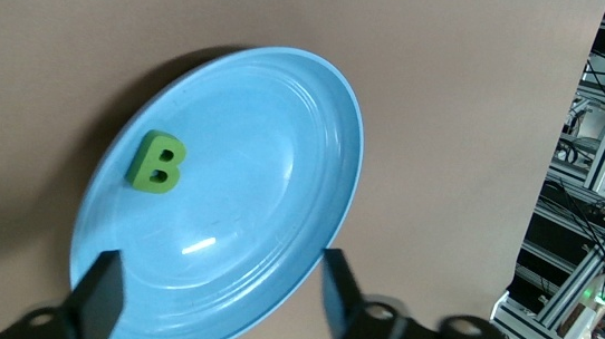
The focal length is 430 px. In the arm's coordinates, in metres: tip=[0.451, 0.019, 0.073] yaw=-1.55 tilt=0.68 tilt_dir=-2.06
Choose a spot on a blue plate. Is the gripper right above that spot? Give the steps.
Blue plate: pixel (217, 250)
Going straight down, the gripper lands at: (145, 180)
Offset right in the image ≈ 0.043 m
Offset up in the image ≈ -0.076 m
Image right, in the arm's axes = (cos(yaw), sin(yaw)) = (cos(-1.55), sin(-1.55)) = (0.021, -1.000)
Image up, in the arm's axes = (-sin(yaw), cos(yaw)) = (1.000, 0.021)
Move = offset right × image right + offset up × image up = 0.043 × (0.021, -1.000) + (-0.076) × (1.000, 0.021) = (-0.075, -0.045) m
New position = tip + move = (0.451, 0.019) + (-0.075, -0.045) = (0.376, -0.026) m
Length of the move = √((-0.075)² + (-0.045)²) = 0.087 m
Lined up (within 0.02 m)? 0.087 ≥ 0.02, so no
